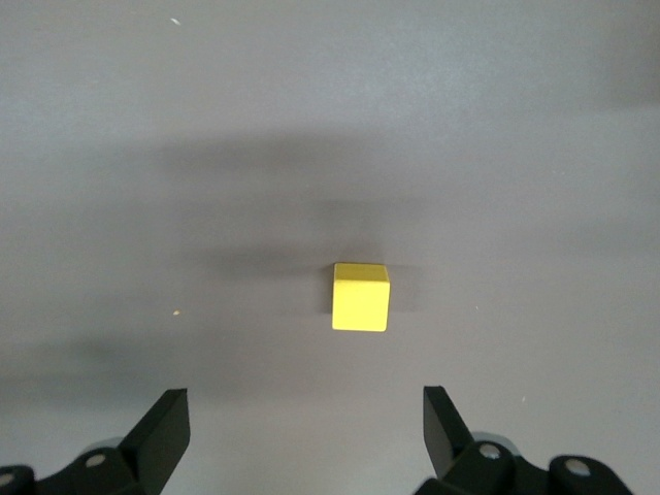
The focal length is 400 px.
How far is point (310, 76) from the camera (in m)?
0.346
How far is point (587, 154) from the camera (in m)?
0.359
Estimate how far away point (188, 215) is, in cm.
38.9
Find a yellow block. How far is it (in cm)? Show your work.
Location: (361, 289)
Opposite edges: (359, 330), (362, 264)
Span in the image = sqrt((362 - 359)^2 + (330 - 264)^2) = 66 px
Actual span: about 6.3 cm
Depth = focal length * actual span / span in the image = 400 * 6.3 / 66 = 38.2 cm
